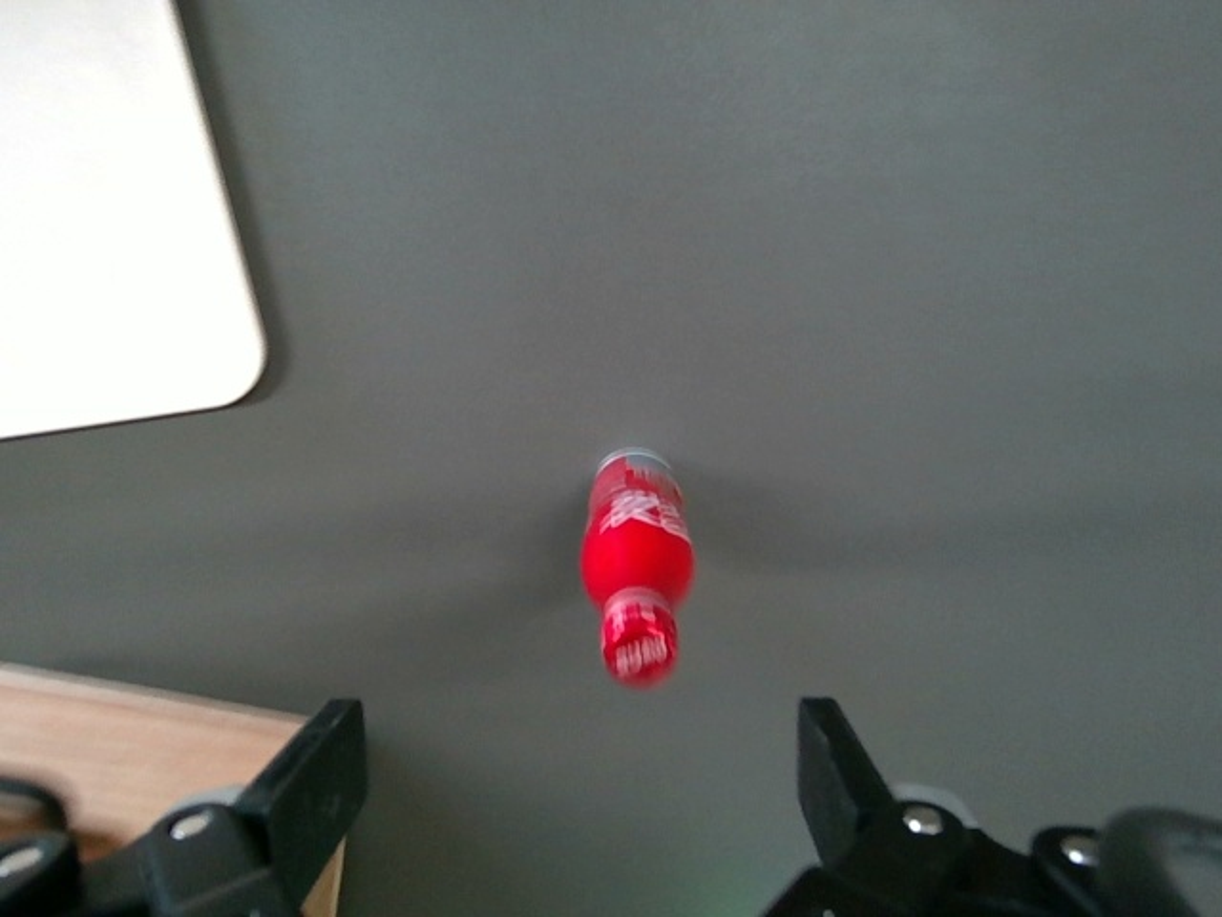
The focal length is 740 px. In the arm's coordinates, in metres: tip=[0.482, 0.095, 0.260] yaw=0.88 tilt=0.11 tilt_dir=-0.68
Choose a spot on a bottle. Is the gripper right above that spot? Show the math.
Bottle: at (638, 564)
Spot straight below the gripper: (603, 438)
Error right in the image ≈ 0.016 m
Error up in the image ≈ -0.024 m
Image right, in the arm's axes = (cos(yaw), sin(yaw)) = (cos(0.88), sin(0.88)) = (0.637, 0.771)
Image up, in the arm's axes = (-sin(yaw), cos(yaw)) = (-0.771, 0.637)
Move = error right · image right + error up · image up = 0.016 · (0.637, 0.771) + (-0.024) · (-0.771, 0.637) = (0.029, -0.003) m
Goal = tip + move = (0.482, 0.095) + (0.029, -0.003) = (0.511, 0.092) m
Distance to move = √(0.029² + (-0.003)²) = 0.029 m
Lined up (within 0.02 m)? 0.029 ≥ 0.02, so no
